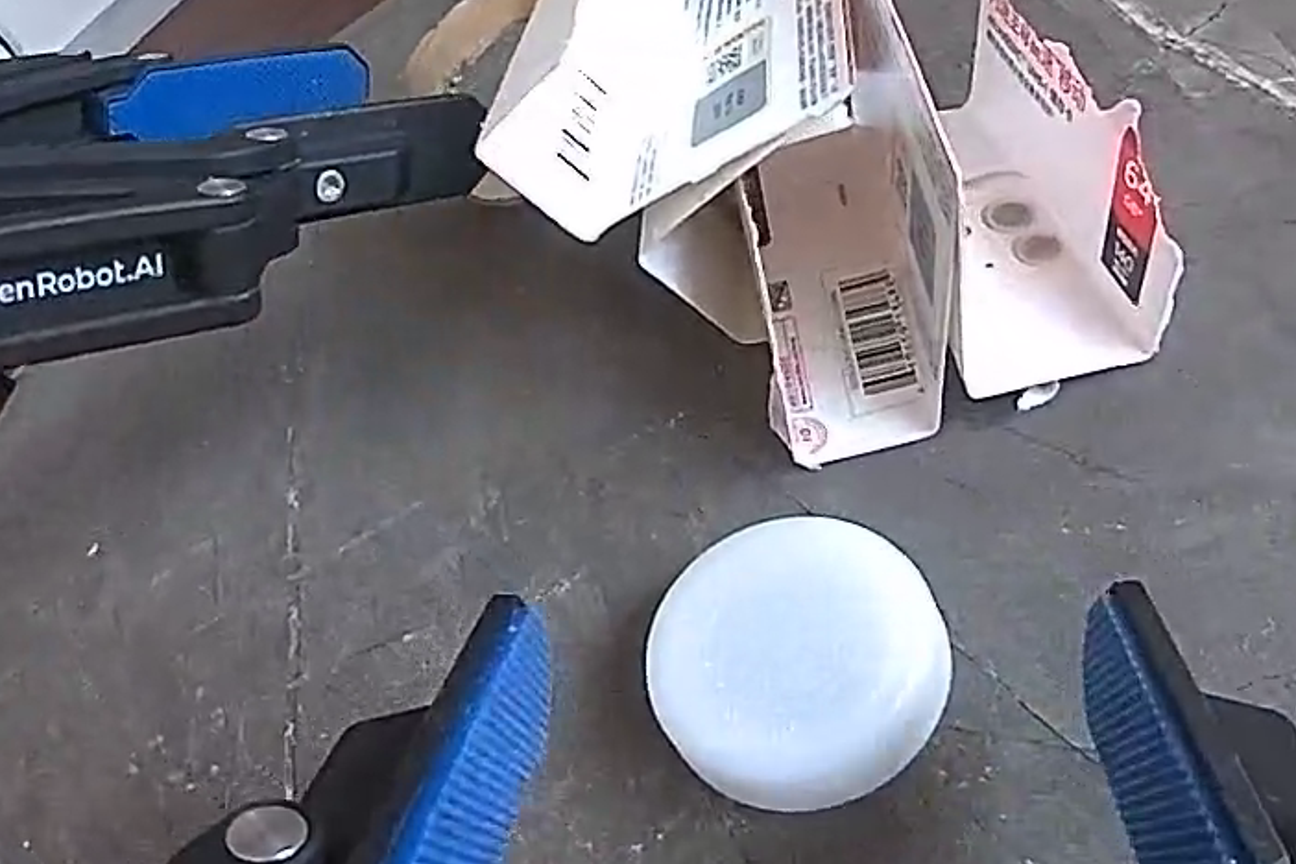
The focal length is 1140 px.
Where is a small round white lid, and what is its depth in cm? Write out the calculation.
Location: (800, 645)
Edges: (681, 752), (919, 574)
Size in the image = sqrt((919 - 681)**2 + (752 - 574)**2) = 297 px
Actual size ~ 3.5 cm
Distance = focal length * actual size / size in the image = 1140 * 3.5 / 297 = 13.4 cm
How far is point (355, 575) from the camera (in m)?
0.18
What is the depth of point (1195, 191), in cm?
19.3
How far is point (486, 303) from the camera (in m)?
0.22
